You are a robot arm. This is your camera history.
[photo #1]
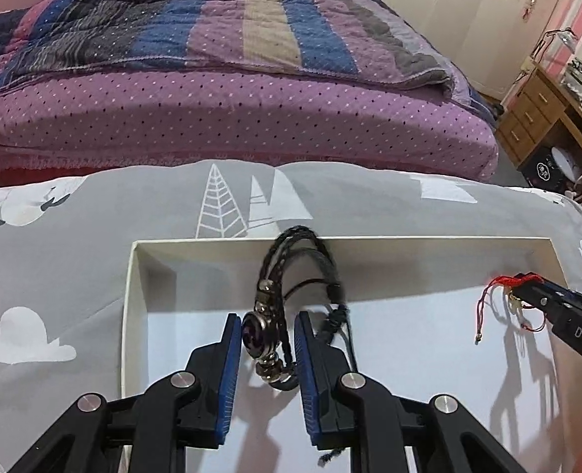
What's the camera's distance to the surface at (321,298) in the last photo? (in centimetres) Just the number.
15.6
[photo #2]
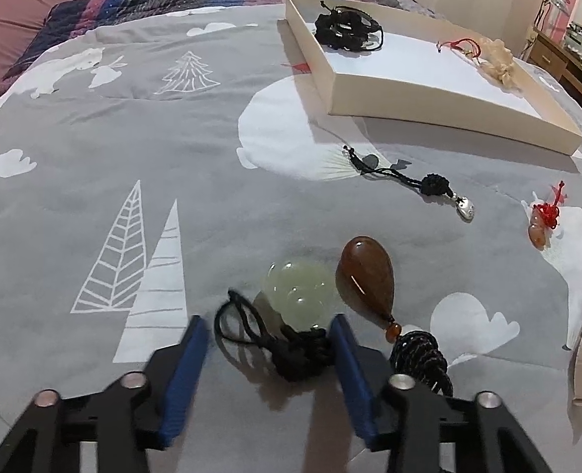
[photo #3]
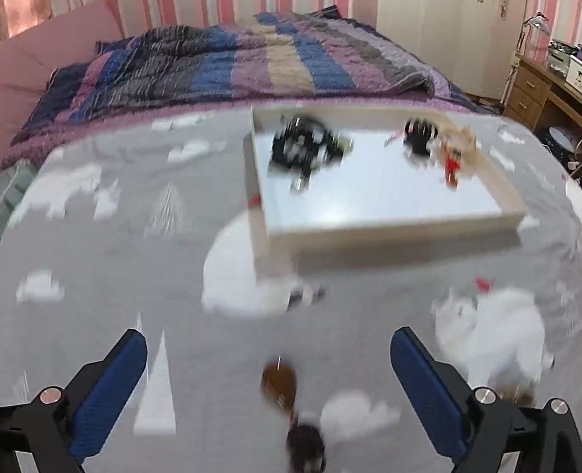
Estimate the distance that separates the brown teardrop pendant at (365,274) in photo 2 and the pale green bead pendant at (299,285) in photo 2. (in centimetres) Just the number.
3.2
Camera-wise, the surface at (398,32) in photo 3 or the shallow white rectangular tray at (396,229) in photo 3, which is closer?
shallow white rectangular tray at (396,229) in photo 3
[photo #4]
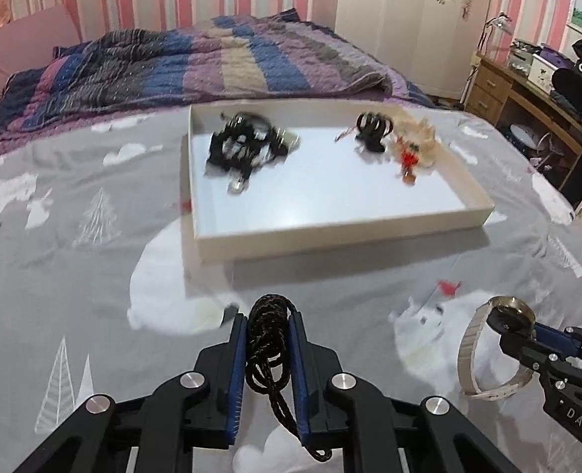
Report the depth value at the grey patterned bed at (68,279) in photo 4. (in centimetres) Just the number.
21.7
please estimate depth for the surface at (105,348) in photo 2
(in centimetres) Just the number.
10.9
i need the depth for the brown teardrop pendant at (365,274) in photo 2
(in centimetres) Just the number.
13.3
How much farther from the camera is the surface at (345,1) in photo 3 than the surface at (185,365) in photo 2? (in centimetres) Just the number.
213.9
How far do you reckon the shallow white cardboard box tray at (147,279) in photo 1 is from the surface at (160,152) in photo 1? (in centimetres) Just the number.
75.1
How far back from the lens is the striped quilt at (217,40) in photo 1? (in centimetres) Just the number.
72.8
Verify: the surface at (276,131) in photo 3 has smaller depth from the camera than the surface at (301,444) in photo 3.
No
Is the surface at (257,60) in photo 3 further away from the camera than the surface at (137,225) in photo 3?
Yes
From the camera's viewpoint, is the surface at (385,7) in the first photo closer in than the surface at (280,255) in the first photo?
No
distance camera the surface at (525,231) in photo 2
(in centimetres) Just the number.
16.8
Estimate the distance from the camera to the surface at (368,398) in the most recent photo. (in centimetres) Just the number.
6.7
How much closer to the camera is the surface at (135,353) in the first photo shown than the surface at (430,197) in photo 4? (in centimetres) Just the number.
23.2
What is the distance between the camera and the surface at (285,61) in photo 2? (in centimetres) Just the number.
24.5
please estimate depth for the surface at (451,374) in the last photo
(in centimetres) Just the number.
20.3
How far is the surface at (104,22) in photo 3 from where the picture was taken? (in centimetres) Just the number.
179.0
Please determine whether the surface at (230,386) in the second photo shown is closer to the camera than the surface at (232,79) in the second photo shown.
Yes
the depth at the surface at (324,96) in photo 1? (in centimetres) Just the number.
76.3
